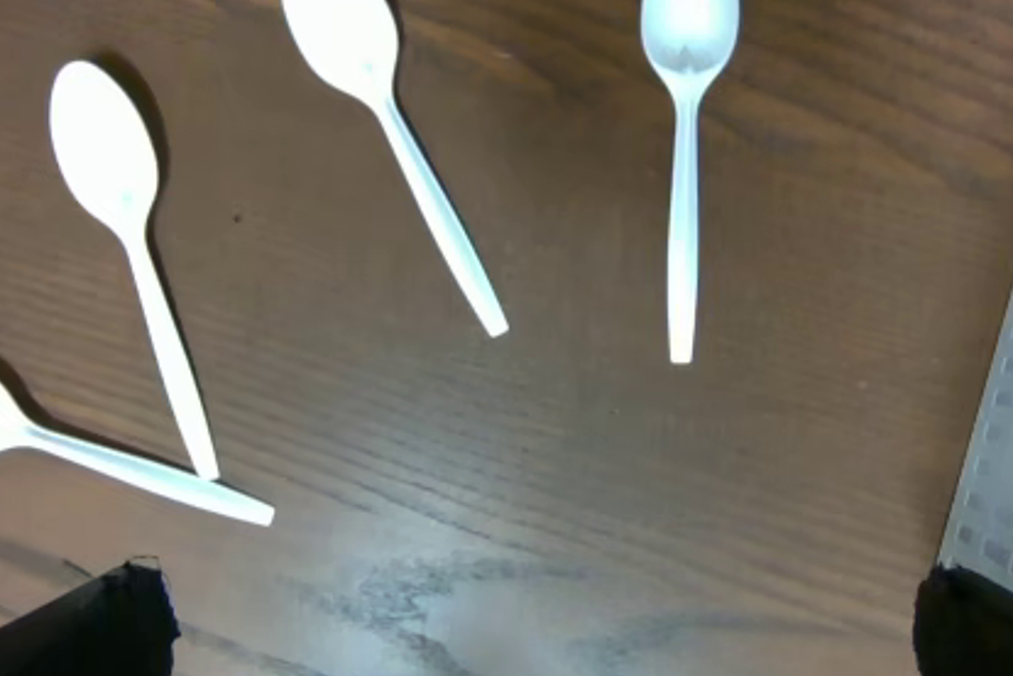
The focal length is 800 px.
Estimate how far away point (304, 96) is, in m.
0.314
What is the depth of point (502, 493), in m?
0.320
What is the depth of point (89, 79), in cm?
30.2
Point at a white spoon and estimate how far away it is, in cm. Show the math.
Position in the image: (101, 143)
Edges: (74, 61), (212, 477)
Size in the image = √((212 - 74)² + (477 - 61)²) = 438 px
Physical size ≈ 17.0 cm
Depth = focal length × physical size / size in the image = 800 × 17.0 / 438 = 31.1 cm
